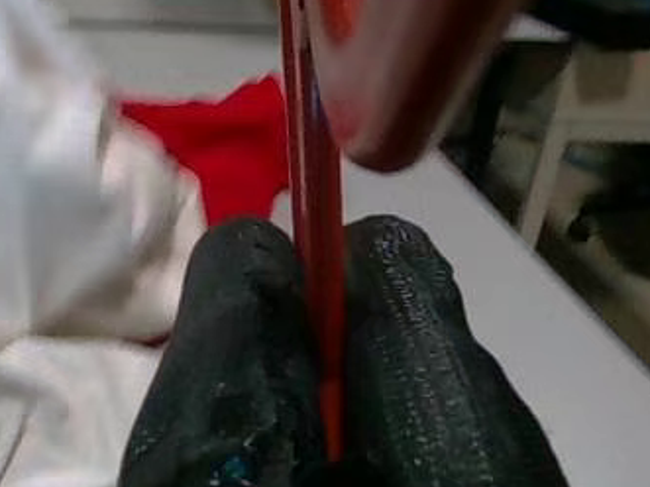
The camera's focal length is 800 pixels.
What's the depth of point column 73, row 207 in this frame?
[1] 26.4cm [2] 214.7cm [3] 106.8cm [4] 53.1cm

[1] 26.4cm

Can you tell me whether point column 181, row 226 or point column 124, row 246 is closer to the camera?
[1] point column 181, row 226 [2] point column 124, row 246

[2] point column 124, row 246

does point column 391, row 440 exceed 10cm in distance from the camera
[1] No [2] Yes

[1] No

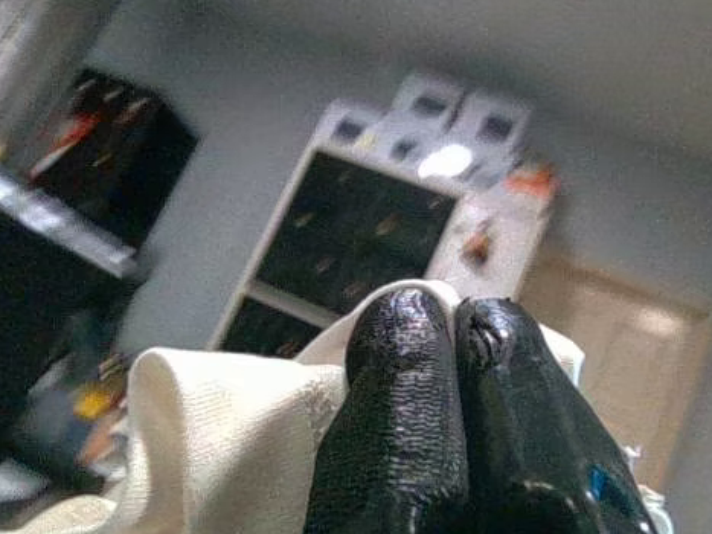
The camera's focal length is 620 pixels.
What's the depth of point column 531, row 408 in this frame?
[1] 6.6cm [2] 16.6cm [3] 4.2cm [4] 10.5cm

[1] 6.6cm

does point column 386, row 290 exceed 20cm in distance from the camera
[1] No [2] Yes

[1] No

